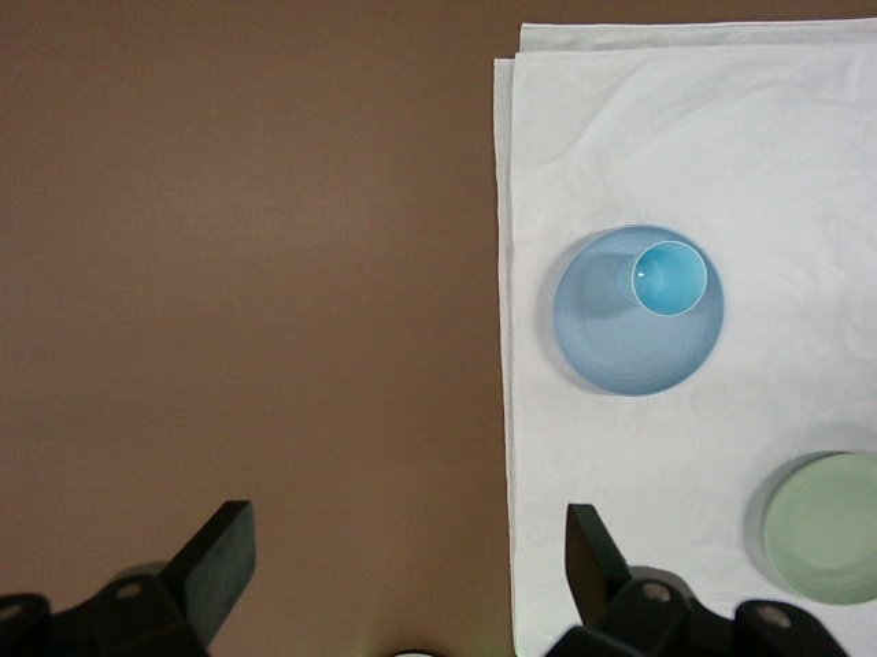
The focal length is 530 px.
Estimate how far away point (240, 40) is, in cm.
59.8
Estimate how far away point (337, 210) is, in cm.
62.3
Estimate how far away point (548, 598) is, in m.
0.681
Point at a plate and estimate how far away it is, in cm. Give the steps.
Position in the image: (610, 337)
Opposite edges: (551, 311), (722, 311)
Size in the image = 722 - 551 = 171 px
True size ≈ 20.0 cm
Distance from the camera = focal length · true size / size in the image = 530 · 20.0 / 171 = 62.0 cm
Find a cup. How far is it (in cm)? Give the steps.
Position in the image: (669, 277)
Opposite edges: (618, 278), (706, 278)
Size in the image = 706 - 618 = 88 px
True size ≈ 9.3 cm
Distance from the camera = focal length · true size / size in the image = 530 · 9.3 / 88 = 56.0 cm
